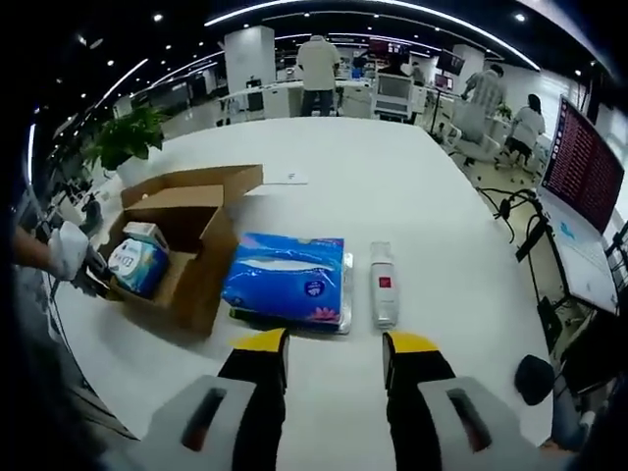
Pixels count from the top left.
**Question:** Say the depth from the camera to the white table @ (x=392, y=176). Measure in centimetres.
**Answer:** 47.1 cm or so.

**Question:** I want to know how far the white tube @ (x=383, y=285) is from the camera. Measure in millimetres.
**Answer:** It's about 240 mm away.

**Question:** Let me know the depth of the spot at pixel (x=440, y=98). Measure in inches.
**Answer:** I'd estimate 96.8 in.

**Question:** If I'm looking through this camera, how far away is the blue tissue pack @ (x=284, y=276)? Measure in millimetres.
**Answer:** 211 mm from the camera.

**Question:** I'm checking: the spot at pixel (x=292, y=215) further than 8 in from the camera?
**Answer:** yes

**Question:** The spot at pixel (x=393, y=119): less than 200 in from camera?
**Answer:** yes

